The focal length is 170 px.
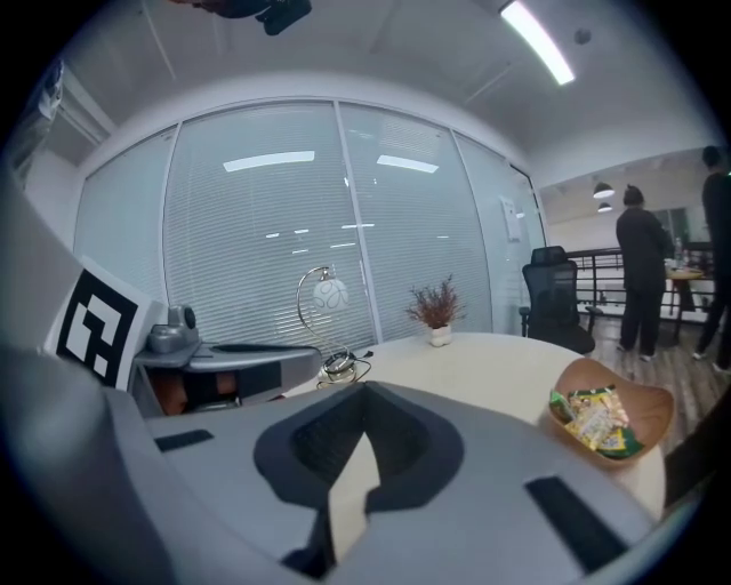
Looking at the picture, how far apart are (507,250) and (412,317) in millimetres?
1490

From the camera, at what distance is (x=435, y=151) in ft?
3.578

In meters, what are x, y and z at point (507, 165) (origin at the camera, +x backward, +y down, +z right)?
(-1.535, -1.660, 1.814)

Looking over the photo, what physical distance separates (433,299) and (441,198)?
2.836 ft

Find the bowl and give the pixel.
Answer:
(650,399)

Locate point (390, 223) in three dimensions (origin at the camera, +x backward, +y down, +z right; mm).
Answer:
(-957, -411, 136)

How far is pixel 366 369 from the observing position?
2.019 feet

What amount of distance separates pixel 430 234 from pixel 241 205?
1100 millimetres

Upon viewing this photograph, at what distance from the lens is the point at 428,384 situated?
44.7cm

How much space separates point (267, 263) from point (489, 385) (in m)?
0.965

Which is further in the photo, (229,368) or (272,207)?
(272,207)

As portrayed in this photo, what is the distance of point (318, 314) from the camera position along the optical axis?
845 millimetres

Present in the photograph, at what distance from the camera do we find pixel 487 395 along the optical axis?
0.331 metres

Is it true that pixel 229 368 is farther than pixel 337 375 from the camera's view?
No

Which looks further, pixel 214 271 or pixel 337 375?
pixel 214 271

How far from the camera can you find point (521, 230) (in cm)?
155.3

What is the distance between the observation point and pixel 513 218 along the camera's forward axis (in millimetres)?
1475

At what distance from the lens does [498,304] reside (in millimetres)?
1355
